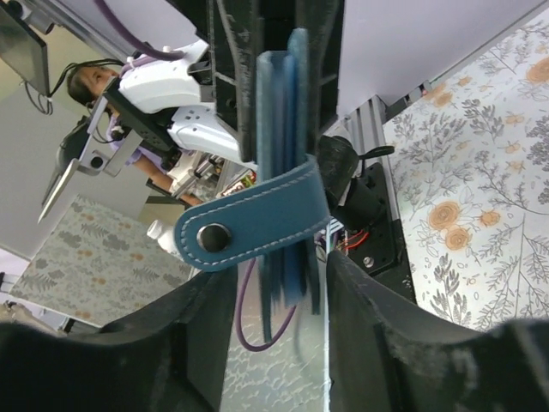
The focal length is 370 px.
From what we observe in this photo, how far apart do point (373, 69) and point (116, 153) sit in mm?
558

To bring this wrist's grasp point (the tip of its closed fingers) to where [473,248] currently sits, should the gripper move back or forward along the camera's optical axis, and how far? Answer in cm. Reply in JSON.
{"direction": "forward", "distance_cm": 23.2}

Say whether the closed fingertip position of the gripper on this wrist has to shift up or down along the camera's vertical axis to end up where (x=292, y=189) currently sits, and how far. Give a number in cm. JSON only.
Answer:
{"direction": "up", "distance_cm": 2.5}

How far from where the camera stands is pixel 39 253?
1.93 m

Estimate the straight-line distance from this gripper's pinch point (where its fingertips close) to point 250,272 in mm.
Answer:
541

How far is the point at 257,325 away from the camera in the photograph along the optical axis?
22.99 inches

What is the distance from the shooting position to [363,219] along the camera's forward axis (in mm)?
501

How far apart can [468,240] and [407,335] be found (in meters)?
0.38

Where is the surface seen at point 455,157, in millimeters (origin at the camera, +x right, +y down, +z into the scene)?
(234, -63, 474)

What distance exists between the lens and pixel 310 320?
0.50 metres

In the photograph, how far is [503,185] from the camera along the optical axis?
39.6cm

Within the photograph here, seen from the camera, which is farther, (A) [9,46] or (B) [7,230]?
(B) [7,230]

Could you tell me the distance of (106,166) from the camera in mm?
818

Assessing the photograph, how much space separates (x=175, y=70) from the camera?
38.3 cm

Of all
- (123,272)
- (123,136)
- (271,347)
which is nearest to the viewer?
(271,347)

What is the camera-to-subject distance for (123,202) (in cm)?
237.9

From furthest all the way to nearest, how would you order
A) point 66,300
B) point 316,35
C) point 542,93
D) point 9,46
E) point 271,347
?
1. point 66,300
2. point 9,46
3. point 271,347
4. point 542,93
5. point 316,35

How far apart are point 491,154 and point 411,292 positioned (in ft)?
0.62

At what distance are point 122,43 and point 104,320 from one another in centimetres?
162.2

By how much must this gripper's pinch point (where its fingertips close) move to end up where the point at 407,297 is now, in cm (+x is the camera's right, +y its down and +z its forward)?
(14.6, 8.2, 26.0)

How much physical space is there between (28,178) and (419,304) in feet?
7.38

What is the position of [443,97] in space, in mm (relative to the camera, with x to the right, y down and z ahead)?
(259, -167, 564)

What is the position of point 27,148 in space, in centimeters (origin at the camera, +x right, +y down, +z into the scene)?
(-139.1, -32.5, 210.3)

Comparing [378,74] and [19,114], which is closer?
[378,74]

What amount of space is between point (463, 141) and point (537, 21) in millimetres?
203

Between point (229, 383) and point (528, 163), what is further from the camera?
point (229, 383)

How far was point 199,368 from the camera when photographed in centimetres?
7.6
